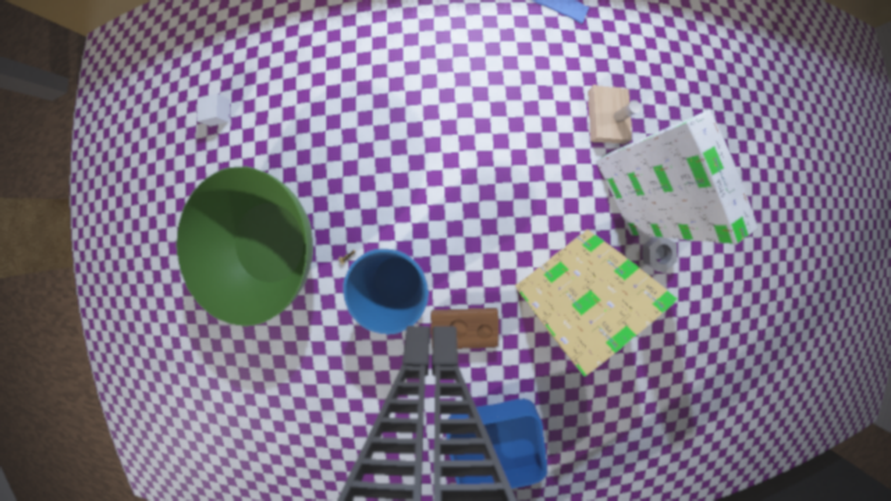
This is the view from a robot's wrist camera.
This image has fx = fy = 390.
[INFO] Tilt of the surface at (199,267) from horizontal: 71°
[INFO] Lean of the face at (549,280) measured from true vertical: 28°
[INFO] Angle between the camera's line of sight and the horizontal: 86°
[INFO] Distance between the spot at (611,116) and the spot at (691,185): 6.7 in
